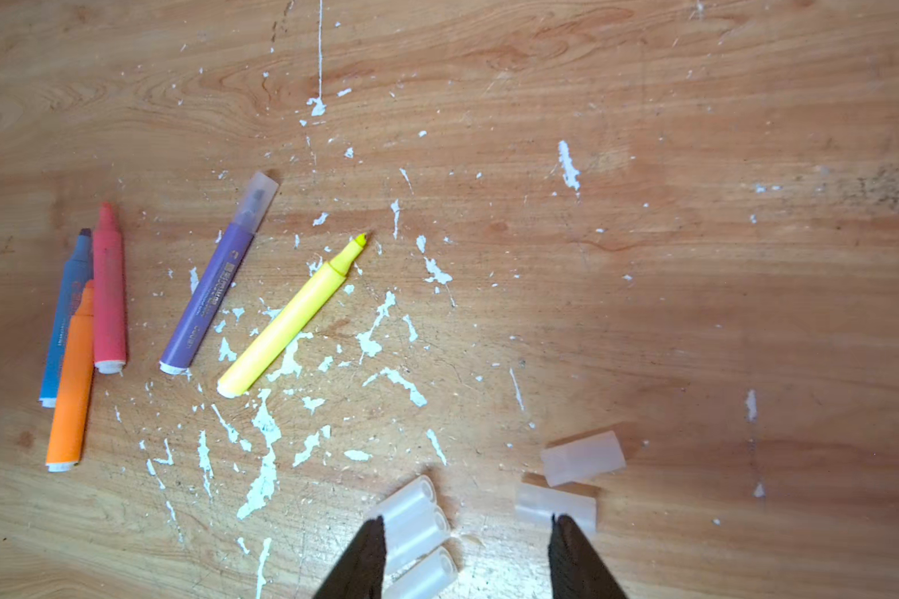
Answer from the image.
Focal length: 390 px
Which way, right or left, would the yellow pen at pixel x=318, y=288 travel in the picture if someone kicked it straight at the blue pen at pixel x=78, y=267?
left

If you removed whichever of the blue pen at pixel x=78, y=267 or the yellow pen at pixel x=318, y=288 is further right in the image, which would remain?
the blue pen

